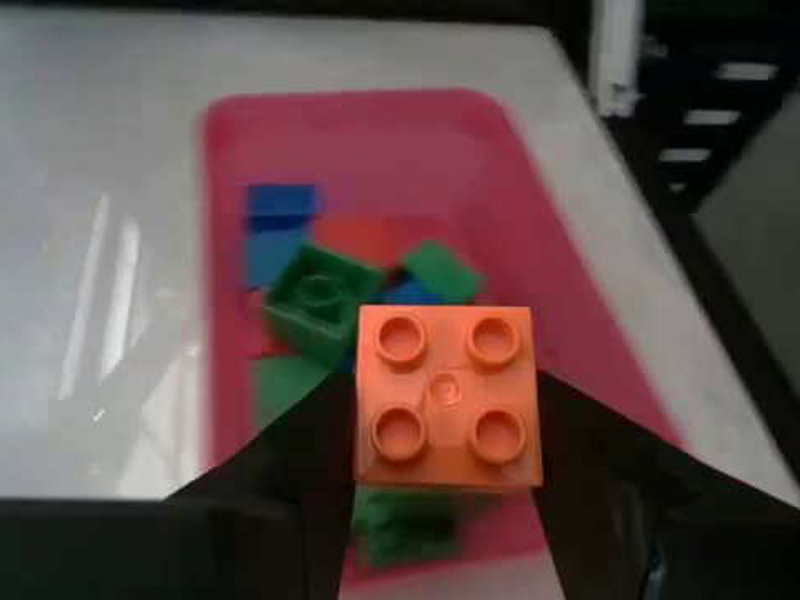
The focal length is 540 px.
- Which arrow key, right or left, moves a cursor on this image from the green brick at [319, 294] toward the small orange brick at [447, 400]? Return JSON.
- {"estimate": "right"}
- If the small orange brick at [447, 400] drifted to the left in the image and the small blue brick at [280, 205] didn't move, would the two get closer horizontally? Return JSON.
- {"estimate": "yes"}
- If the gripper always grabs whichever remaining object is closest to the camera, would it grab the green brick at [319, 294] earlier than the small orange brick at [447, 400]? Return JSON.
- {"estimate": "no"}
